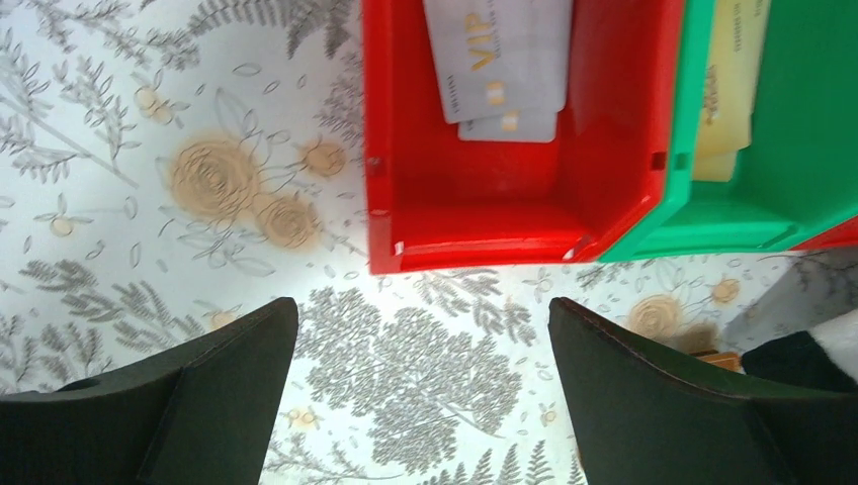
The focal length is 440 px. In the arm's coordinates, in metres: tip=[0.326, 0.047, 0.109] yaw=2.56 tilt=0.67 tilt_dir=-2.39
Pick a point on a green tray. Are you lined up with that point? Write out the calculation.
Green tray: pixel (779, 216)
Going straight down, the gripper lands at: (403, 260)
Error right in the image ≈ 0.209 m
Error up in the image ≈ 0.017 m
Image right, in the arm's axes = (cos(yaw), sin(yaw)) = (cos(2.56), sin(2.56)) = (-0.836, 0.549)
Image up, in the arm's axes = (-sin(yaw), cos(yaw)) = (-0.549, -0.836)
Move = error right · image right + error up · image up = 0.209 · (-0.836, 0.549) + 0.017 · (-0.549, -0.836) = (-0.184, 0.101) m
Goal = tip + move = (0.326, 0.047) + (-0.184, 0.101) = (0.142, 0.148) m
Length of the move = √((-0.184)² + 0.101²) = 0.210 m
Lined up (within 0.02 m)? 0.210 ≥ 0.02, so no
